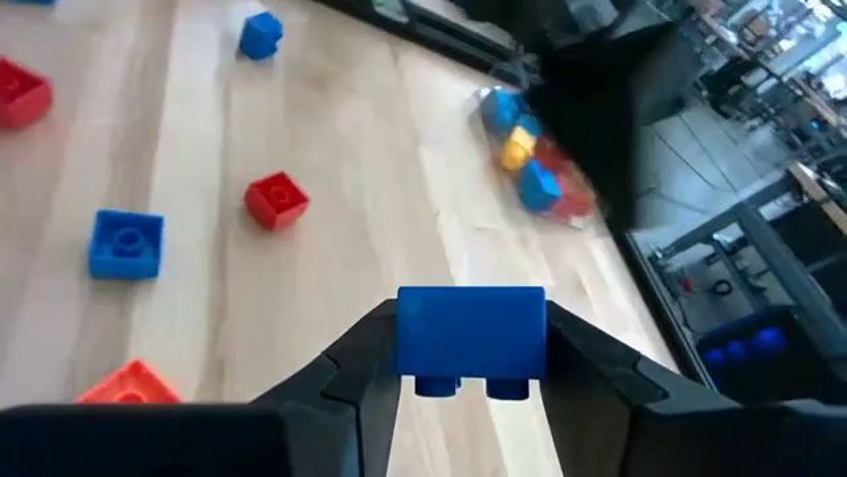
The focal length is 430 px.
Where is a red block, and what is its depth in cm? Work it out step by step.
Location: (274, 198)
Edges: (255, 181), (295, 221)
Size in the image = sqrt((295 - 255)^2 + (221 - 181)^2) = 57 px
Actual size ≈ 3.8 cm
Distance from the camera = focal length * actual size / size in the image = 430 * 3.8 / 57 = 28.7 cm
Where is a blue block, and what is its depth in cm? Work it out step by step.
Location: (125, 249)
Edges: (123, 278), (128, 212)
Size in the image = sqrt((128 - 123)^2 + (278 - 212)^2) = 66 px
Actual size ≈ 3.7 cm
Distance from the camera = focal length * actual size / size in the image = 430 * 3.7 / 66 = 24.1 cm
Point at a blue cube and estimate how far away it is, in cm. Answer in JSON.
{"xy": [262, 27], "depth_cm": 38.6}
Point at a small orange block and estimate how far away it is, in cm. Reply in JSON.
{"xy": [134, 386], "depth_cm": 20.1}
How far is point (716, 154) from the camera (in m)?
3.99
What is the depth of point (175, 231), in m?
0.27
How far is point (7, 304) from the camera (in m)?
0.21
